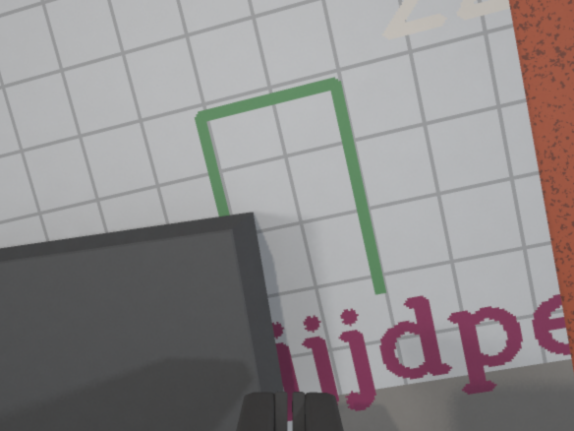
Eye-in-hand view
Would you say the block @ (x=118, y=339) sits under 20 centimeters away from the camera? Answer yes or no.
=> Yes
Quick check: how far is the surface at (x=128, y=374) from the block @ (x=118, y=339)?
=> About 0.9 centimeters
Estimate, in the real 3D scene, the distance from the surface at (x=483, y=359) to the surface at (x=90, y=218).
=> About 11.5 centimeters
